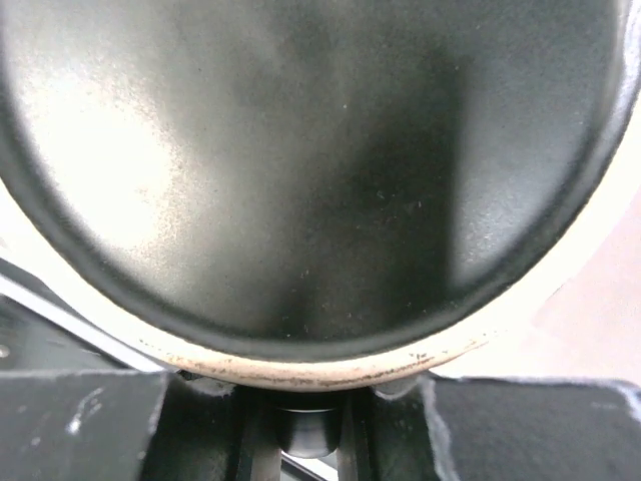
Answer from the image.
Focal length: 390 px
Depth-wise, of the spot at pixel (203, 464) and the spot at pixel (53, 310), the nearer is the spot at pixel (203, 464).
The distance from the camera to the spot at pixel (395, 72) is 2.5 inches.
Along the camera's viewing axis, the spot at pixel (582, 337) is 13.0 inches out.
